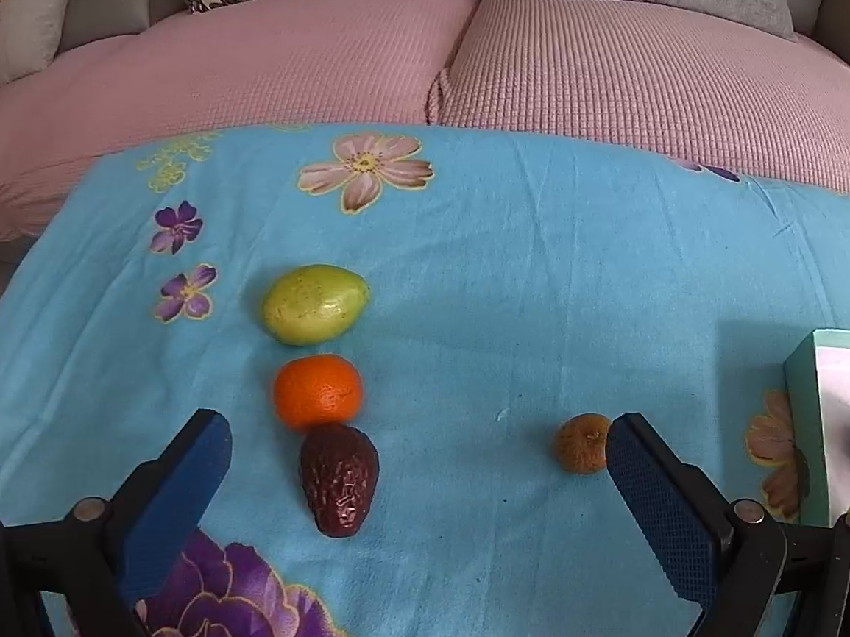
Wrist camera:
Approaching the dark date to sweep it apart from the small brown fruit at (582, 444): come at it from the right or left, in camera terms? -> Right.
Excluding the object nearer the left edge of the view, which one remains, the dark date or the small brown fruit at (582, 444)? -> The small brown fruit.
